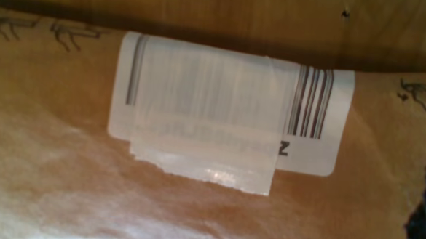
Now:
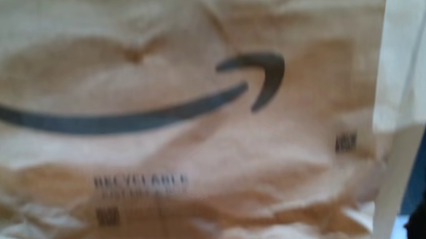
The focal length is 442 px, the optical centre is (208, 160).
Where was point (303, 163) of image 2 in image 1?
out of view
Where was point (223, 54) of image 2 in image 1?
out of view
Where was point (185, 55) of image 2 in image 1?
out of view
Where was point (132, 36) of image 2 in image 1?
out of view
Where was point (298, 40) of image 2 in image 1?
out of view
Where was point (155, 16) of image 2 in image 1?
out of view
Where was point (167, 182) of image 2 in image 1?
out of view
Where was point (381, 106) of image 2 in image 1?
out of view
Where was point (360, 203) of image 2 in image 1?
out of view
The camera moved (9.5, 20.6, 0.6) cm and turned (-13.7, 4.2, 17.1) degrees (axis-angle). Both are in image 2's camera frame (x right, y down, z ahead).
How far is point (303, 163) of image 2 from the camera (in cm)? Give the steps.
In image 1: out of view, so can't triangulate
Estimated depth ≈ 40.9 cm
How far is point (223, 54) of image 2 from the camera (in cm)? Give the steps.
In image 1: out of view, so can't triangulate
Estimated depth ≈ 34.5 cm
